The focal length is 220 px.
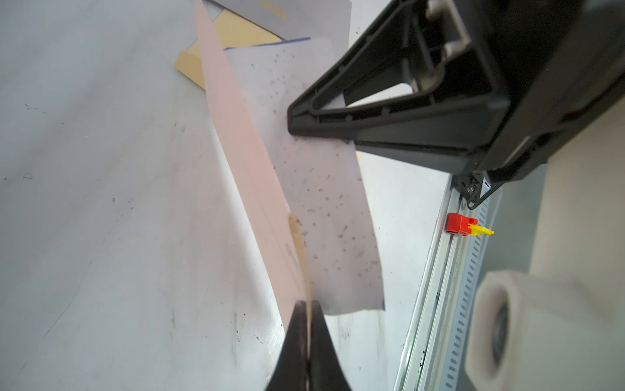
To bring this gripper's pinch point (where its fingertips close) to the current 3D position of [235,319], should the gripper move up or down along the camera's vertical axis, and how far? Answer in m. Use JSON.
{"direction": "down", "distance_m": 0.066}

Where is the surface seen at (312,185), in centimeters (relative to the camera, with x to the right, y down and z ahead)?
(0.1, -0.2, 9.5)

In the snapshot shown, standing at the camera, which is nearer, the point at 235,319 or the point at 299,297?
the point at 299,297

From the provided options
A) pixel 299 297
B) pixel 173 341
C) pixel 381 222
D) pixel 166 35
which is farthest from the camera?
pixel 381 222

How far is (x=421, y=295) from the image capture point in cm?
32.7

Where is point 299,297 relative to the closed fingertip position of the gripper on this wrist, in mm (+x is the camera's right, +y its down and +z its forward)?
(-5, -5, 3)

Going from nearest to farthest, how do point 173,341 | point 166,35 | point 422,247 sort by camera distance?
point 173,341
point 166,35
point 422,247

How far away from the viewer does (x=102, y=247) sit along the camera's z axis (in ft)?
0.575

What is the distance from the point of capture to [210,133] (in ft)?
0.722

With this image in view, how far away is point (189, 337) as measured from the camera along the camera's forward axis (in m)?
0.195

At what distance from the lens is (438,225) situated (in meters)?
0.361

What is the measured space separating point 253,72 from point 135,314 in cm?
20.2

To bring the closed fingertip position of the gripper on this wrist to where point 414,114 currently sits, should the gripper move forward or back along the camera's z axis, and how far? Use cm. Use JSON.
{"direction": "back", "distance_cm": 2.4}

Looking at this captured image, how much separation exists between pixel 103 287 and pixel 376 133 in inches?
9.00

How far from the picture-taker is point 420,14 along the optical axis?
0.263 feet

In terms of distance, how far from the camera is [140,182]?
0.625ft

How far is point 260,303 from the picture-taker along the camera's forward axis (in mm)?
224

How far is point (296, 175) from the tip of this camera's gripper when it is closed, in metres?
0.057

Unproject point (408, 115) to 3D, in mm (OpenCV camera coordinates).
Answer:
(32, -23, 72)

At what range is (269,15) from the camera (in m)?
0.263

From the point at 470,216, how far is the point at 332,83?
423 mm

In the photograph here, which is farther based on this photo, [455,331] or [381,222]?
[455,331]

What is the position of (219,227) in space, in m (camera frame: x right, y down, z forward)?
(-0.088, 0.034, 0.215)

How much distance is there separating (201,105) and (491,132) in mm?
233

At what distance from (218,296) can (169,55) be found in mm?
222

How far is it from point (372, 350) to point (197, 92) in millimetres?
346
